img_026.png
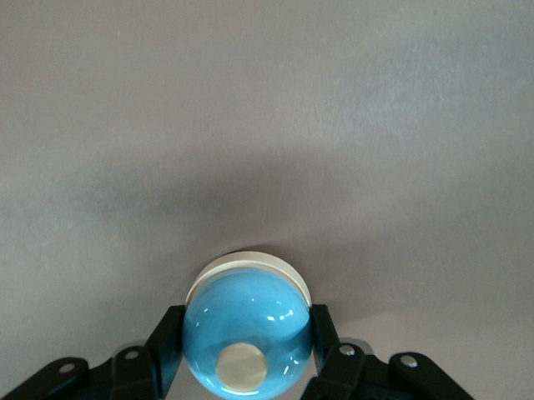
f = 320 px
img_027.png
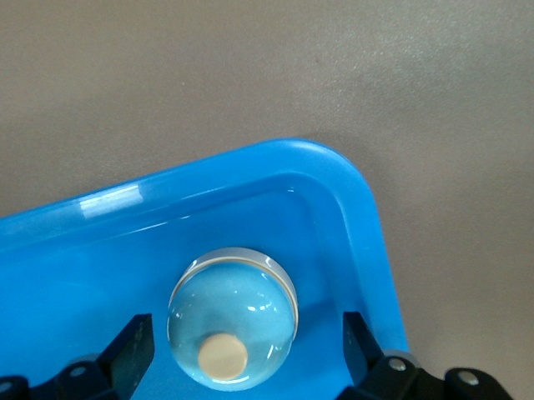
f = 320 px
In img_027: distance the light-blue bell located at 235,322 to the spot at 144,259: 62 millimeters
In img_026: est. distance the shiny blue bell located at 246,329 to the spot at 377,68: 129 millimeters
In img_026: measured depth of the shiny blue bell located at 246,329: 124 millimeters
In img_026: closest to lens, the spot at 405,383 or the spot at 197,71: The spot at 405,383
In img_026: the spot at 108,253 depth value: 167 millimeters
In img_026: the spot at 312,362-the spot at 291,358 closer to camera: The spot at 291,358
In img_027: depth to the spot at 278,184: 139 millimeters
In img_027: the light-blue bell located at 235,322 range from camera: 130 millimeters
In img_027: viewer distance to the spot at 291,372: 172 millimeters
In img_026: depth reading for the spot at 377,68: 149 millimeters
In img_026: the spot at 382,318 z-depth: 166 millimeters
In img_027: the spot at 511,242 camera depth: 160 millimeters
